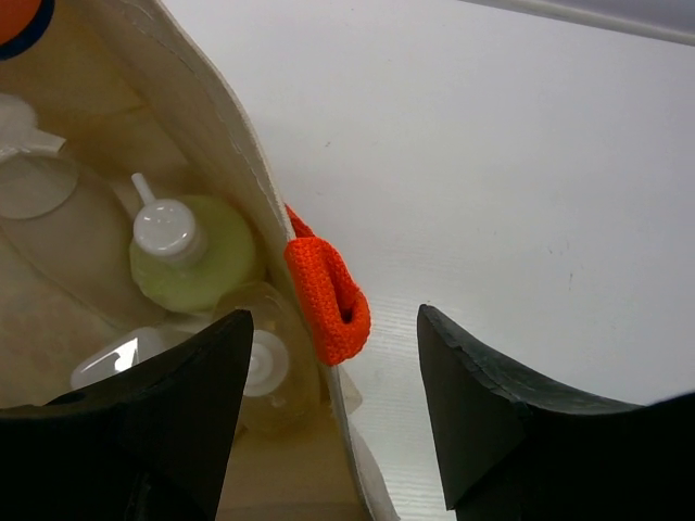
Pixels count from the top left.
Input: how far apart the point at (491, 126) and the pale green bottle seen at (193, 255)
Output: about 33.8 centimeters
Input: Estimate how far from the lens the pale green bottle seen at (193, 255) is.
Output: about 23.1 centimeters
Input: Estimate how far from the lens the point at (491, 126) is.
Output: about 43.9 centimeters
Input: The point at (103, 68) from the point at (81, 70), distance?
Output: about 1.6 centimeters
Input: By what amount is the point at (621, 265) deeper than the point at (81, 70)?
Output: about 14.2 centimeters
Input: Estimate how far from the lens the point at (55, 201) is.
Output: about 22.8 centimeters
